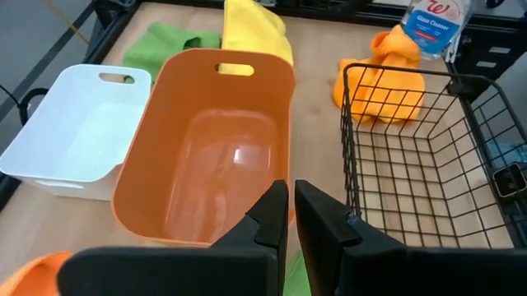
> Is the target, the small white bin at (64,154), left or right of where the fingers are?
left
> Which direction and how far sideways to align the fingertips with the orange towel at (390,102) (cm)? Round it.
right: 21
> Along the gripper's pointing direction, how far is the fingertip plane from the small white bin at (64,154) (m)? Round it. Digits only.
0.28
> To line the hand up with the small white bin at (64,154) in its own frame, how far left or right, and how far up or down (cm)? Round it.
left: 32 and down: 9
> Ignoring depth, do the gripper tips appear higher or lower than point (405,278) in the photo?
higher
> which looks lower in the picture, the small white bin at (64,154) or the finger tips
the finger tips
